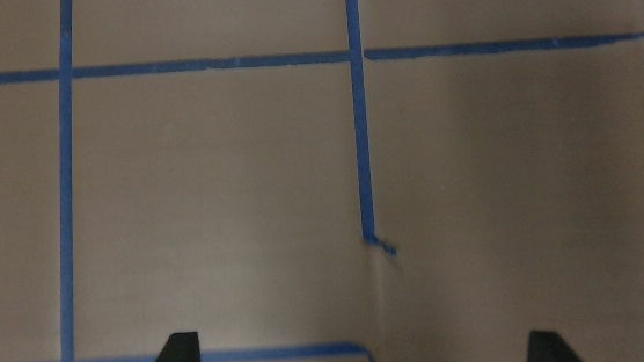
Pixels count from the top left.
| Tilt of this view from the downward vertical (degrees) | 4 deg |
